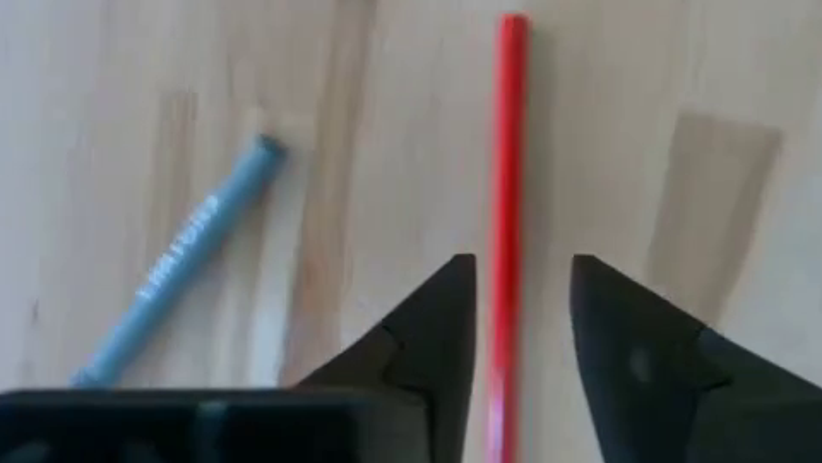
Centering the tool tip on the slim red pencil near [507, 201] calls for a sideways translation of 0.3cm to the left.
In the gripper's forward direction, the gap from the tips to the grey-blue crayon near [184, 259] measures 2.6cm.
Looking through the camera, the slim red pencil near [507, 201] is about 14.6cm away.
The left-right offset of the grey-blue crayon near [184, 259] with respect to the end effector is 8.4cm to the left.
